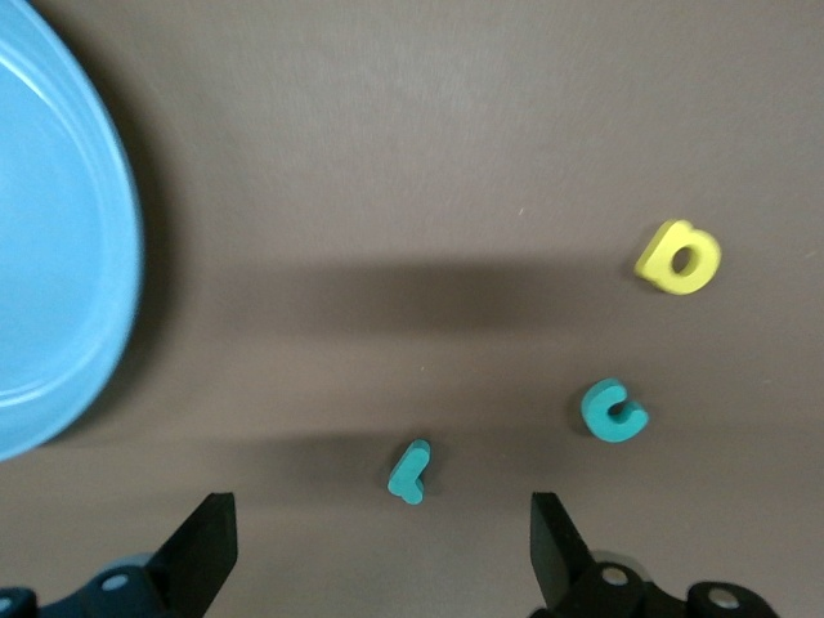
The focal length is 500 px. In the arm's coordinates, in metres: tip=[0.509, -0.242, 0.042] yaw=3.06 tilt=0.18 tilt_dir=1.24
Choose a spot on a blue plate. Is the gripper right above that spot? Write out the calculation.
Blue plate: at (70, 219)
Spot straight below the gripper: (396, 428)
Gap right in the image ≈ -0.124 m
Gap up in the image ≈ 0.091 m
Image right, in the arm's axes = (cos(yaw), sin(yaw)) = (cos(3.06), sin(3.06)) = (-0.997, 0.082)
Image up, in the arm's axes = (-sin(yaw), cos(yaw)) = (-0.082, -0.997)
Move = gap right × image right + gap up × image up = -0.124 × (-0.997, 0.082) + 0.091 × (-0.082, -0.997) = (0.116, -0.101) m
Goal = tip + move = (0.509, -0.242) + (0.116, -0.101) = (0.625, -0.343) m
Distance to move = √(0.116² + (-0.101)²) = 0.154 m
Lined up (within 0.02 m)? 0.154 ≥ 0.02, so no
